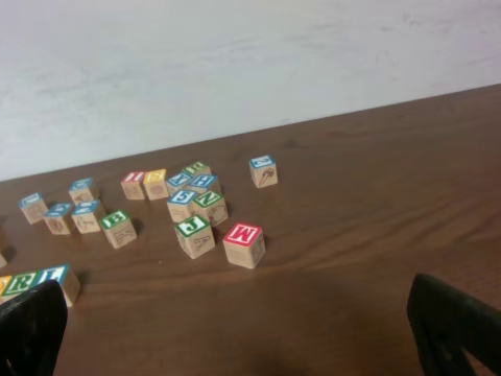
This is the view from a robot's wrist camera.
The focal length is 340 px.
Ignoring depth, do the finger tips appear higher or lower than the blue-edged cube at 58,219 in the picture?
lower

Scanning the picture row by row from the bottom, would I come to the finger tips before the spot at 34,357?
no

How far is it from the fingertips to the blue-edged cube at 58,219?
roughly 401 millimeters

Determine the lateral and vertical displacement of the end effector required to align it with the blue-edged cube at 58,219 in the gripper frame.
left by 221 millimeters / down by 147 millimeters

